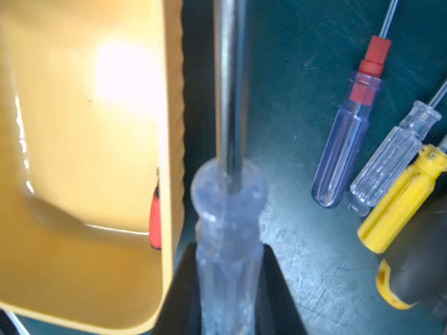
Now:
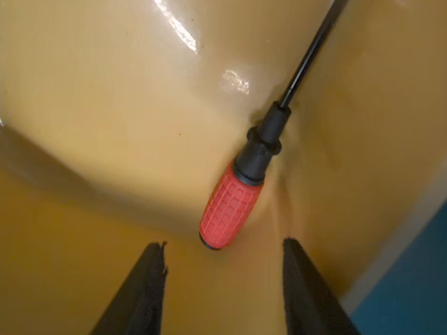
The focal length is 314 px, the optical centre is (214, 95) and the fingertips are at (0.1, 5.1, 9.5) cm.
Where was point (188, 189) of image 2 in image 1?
[136, 217]
